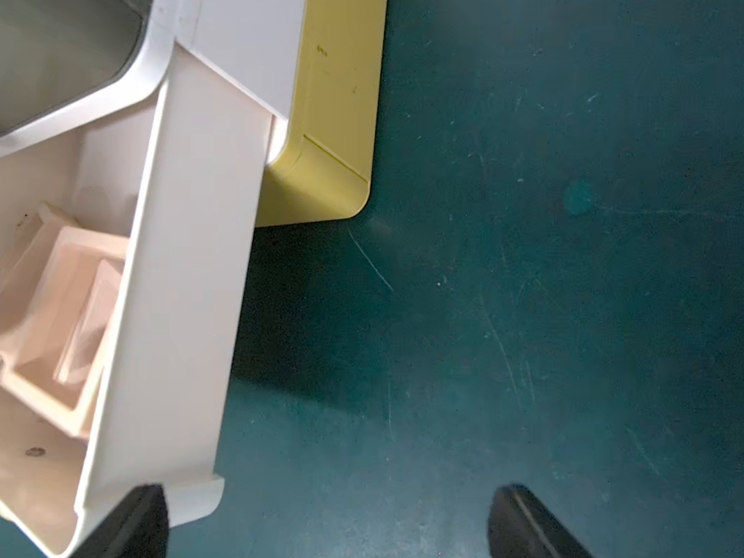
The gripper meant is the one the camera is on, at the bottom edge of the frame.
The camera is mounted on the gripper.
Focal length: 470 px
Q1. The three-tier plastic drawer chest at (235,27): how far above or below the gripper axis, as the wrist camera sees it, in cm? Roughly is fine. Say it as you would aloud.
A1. up eight centimetres

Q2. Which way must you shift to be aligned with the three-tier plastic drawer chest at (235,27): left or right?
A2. left

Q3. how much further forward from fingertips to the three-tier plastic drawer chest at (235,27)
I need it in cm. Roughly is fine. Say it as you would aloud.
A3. fourteen centimetres

